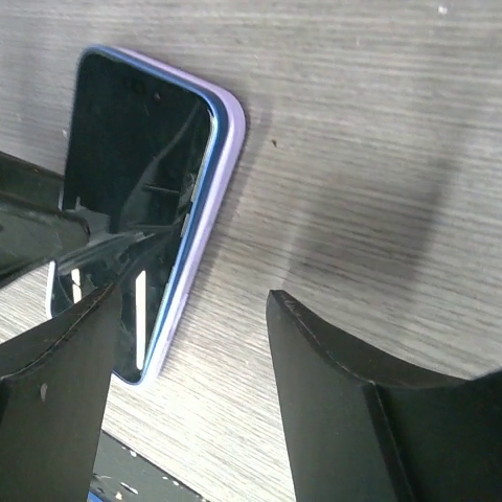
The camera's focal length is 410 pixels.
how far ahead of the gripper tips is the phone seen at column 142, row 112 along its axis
Something like 5.3 cm.
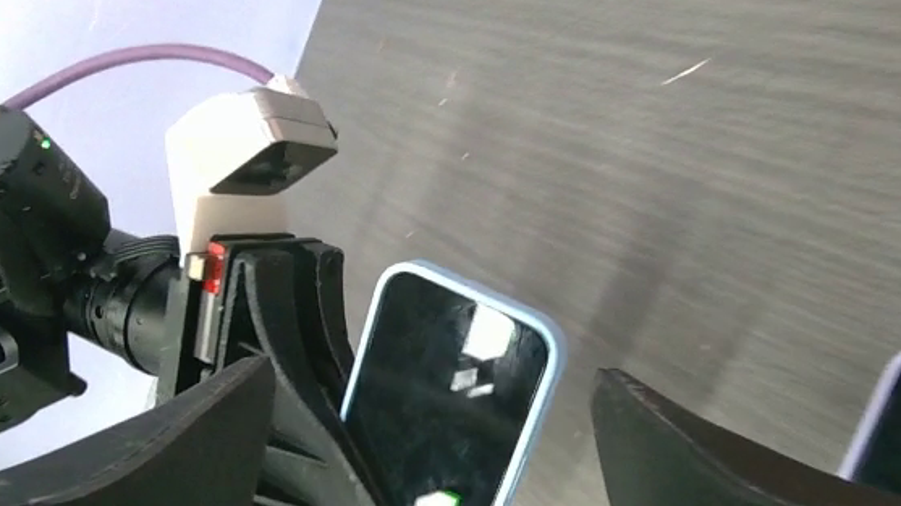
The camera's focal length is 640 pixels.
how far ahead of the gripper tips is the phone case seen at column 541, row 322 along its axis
Something like 4.8 cm.
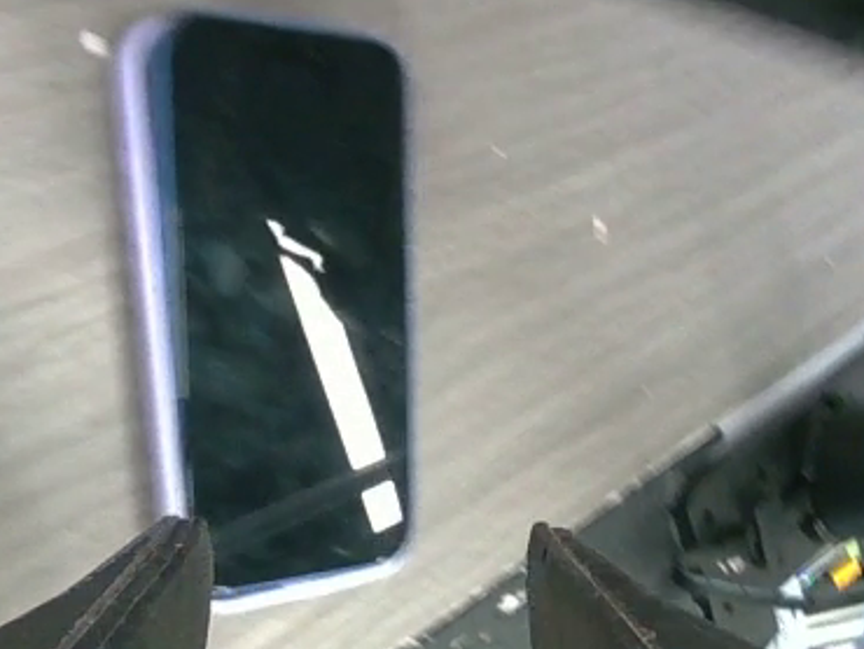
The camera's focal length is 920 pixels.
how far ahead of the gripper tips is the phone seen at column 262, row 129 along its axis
Something like 13.3 cm.
